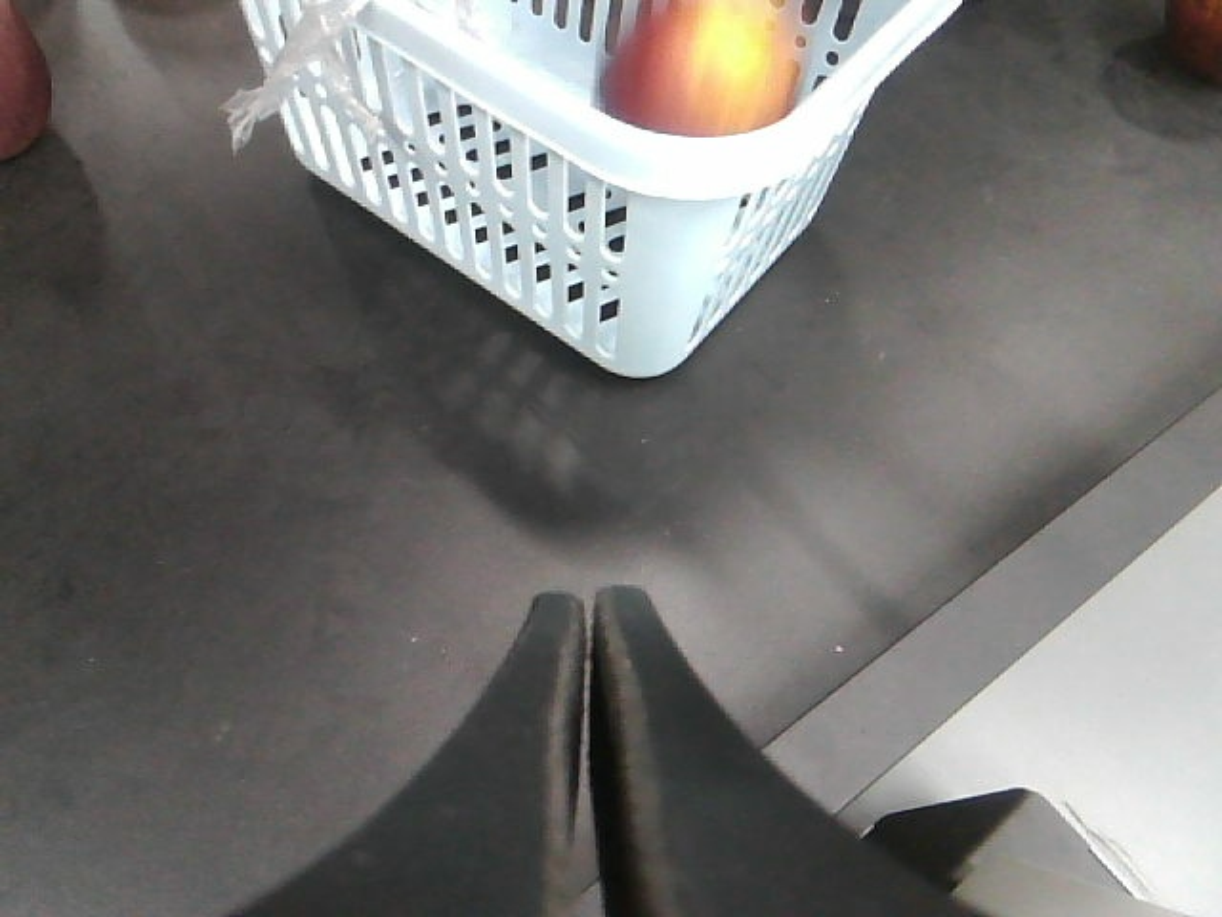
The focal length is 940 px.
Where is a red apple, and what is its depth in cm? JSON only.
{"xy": [707, 67], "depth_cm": 36.4}
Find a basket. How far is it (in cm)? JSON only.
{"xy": [621, 234], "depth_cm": 32.6}
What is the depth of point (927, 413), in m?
0.41
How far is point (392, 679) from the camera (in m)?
0.33
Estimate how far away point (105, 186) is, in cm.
44.9
